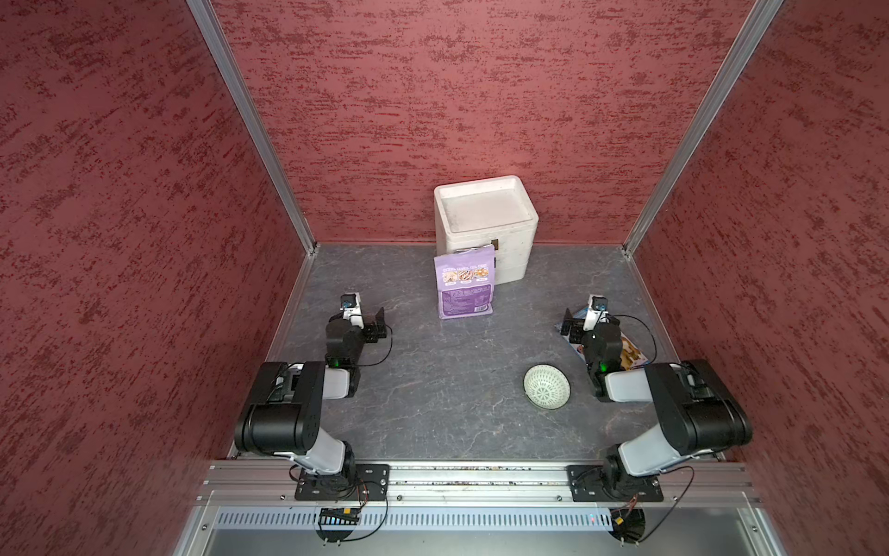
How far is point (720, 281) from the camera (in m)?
0.852
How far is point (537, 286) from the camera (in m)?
1.122
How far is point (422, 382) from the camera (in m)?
0.907
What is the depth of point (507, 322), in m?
1.034
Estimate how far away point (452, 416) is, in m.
0.851
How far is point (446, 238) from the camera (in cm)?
92.4
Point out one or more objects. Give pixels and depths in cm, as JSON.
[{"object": "white three-drawer foam cabinet", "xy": [501, 213], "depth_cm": 98.8}]
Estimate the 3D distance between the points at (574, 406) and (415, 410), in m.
0.414
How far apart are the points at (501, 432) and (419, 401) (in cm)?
22.1
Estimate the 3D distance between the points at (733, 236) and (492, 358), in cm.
67.2
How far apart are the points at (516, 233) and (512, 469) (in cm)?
59.5
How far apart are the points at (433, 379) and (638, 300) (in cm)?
70.7
